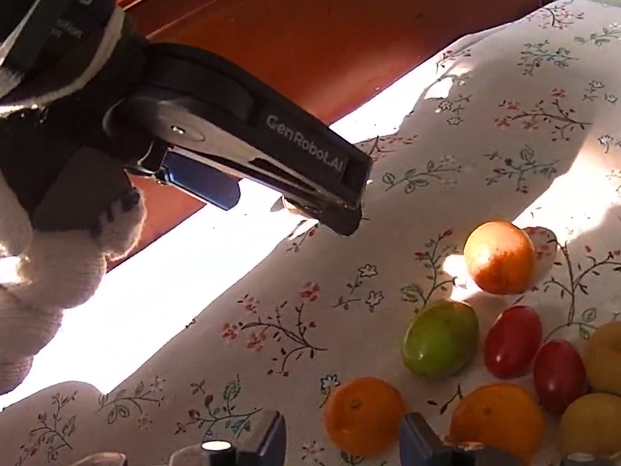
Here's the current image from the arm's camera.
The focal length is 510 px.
the green fruit near (440, 341) measured width (inches): 1.2
closer to viewer the green fruit near (440, 341) vs the kiwi near (617, 356): kiwi
